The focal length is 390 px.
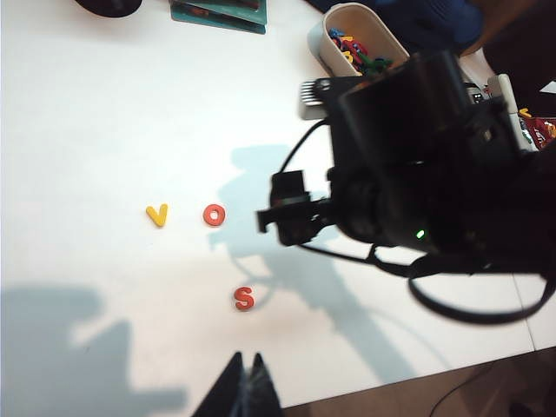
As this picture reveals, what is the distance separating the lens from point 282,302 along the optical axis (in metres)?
0.442

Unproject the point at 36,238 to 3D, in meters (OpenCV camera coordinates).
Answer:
(-0.234, 0.027, 0.372)

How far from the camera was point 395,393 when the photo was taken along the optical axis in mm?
1238

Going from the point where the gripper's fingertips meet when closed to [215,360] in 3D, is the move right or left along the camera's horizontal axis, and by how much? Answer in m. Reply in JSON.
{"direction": "left", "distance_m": 0.060}

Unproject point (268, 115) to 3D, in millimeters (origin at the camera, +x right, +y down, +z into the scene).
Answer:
(-23, -123, 517)

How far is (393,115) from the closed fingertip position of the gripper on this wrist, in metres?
0.136

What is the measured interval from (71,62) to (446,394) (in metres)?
1.389

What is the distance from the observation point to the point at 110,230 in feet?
1.309

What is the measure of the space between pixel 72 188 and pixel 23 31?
0.192 metres

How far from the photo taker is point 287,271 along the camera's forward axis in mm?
455

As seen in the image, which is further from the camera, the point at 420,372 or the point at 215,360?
the point at 420,372

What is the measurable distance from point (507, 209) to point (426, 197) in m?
0.037

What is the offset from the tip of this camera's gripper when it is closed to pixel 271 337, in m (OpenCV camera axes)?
(-0.006, 0.100, 0.329)

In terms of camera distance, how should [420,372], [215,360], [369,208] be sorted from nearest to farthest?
[369,208]
[215,360]
[420,372]

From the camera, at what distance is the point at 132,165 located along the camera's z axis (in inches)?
16.87

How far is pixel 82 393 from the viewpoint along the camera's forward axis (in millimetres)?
347

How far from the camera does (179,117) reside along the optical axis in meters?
0.468

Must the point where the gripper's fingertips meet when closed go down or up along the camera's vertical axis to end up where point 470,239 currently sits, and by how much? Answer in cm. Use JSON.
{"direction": "up", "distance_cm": 2.4}

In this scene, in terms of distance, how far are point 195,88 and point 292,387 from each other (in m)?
0.365

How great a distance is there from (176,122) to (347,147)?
256 mm

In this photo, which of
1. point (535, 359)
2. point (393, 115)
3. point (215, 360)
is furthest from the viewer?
point (535, 359)

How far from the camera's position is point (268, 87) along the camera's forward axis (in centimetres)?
53.2

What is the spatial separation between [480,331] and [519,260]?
1.392 feet

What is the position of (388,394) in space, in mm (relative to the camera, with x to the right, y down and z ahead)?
(320, 574, 1228)

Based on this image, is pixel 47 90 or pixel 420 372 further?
pixel 420 372

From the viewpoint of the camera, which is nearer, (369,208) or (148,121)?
(369,208)

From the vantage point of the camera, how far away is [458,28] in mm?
609
